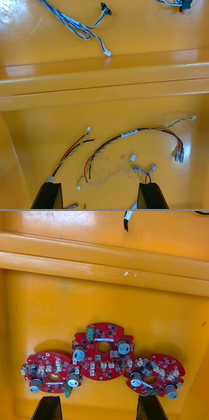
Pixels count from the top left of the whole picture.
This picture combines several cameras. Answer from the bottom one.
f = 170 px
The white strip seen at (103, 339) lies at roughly 0.25 meters from the camera.
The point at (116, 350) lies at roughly 0.25 meters from the camera.
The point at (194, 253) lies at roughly 0.22 meters from the camera.
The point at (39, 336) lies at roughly 0.25 meters from the camera.
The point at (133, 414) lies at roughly 0.31 meters from the camera.
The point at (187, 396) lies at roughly 0.29 meters from the camera.
